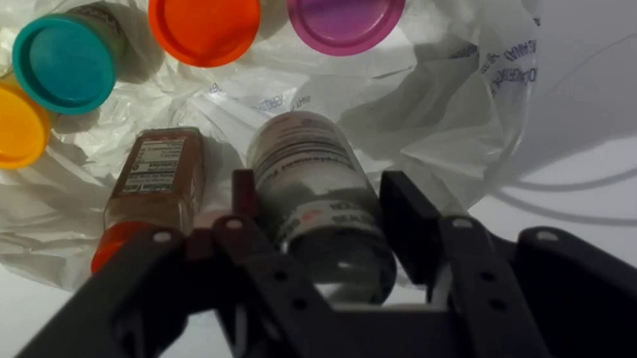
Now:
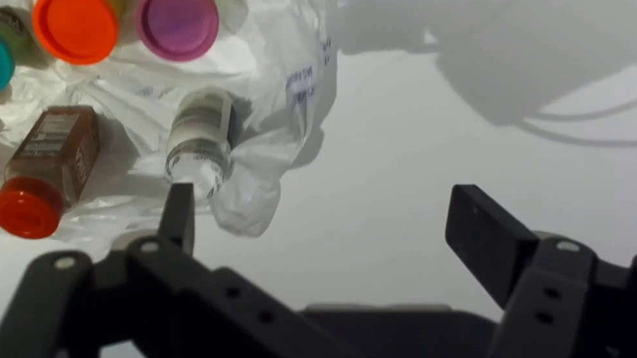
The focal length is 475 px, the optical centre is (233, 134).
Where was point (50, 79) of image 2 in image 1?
[149, 95]
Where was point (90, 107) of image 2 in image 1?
[195, 129]
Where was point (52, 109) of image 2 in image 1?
[148, 133]
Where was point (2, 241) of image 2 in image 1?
hidden
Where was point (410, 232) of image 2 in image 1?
hidden
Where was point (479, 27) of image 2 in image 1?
out of view
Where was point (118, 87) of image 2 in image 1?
[235, 101]
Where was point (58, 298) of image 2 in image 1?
on the gripper
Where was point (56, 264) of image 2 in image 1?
on the gripper
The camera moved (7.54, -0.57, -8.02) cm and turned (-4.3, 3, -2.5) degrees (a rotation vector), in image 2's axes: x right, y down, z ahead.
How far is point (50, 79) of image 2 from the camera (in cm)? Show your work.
Match in image 1: (149, 95)
Lens distortion: small
With the camera's turn undone = (149, 95) rotated by (4.3, -3, 2.5) degrees = (125, 54)
Shift in x = 125 - 50 = 75 px
Pixels from centre = 125 - 233 = -108 px
Depth = (focal length * move right - pixels from centre * move ahead) / shift = (475 * 7.54 - (-108) * (-8.02)) / 75 = (3581.5 - 866.16) / 75 = 2715.34 / 75 = 36.2 cm
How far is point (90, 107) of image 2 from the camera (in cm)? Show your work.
Match in image 1: (195, 129)
Lens distortion: small
With the camera's turn undone = (195, 129) rotated by (4.3, -3, 2.5) degrees = (171, 91)
Shift in x = 171 - 90 = 81 px
Pixels from centre = 171 - 233 = -62 px
Depth = (focal length * move right - pixels from centre * move ahead) / shift = (475 * 7.54 - (-62) * (-8.02)) / 81 = (3581.5 - 497.24) / 81 = 3084.26 / 81 = 38.1 cm
